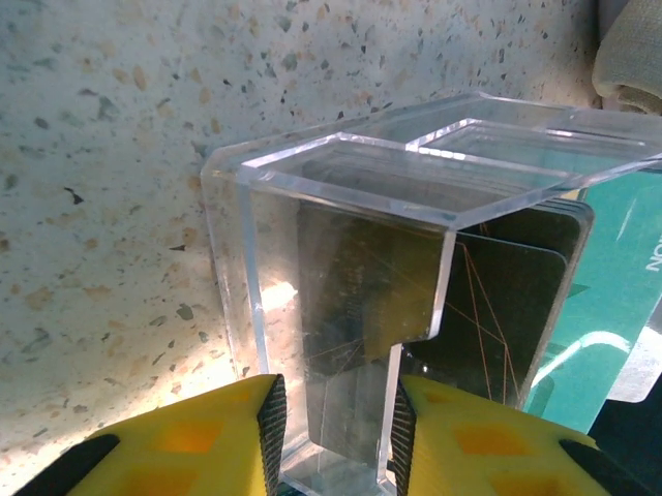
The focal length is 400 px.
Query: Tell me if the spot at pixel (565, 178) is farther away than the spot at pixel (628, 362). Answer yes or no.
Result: No
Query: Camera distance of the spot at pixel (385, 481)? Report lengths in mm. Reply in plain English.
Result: Maybe 106 mm.
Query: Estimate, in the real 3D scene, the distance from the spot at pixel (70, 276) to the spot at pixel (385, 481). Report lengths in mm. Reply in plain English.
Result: Approximately 90 mm.
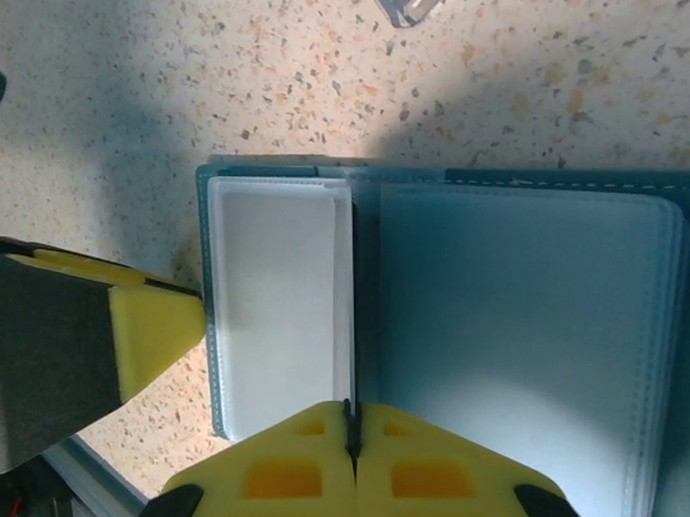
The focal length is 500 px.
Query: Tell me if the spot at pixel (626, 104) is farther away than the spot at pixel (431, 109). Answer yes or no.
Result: No
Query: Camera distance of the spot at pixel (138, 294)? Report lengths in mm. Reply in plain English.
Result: Maybe 153 mm.
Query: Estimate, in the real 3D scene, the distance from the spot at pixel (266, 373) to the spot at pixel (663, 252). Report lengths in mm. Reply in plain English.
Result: Approximately 120 mm.
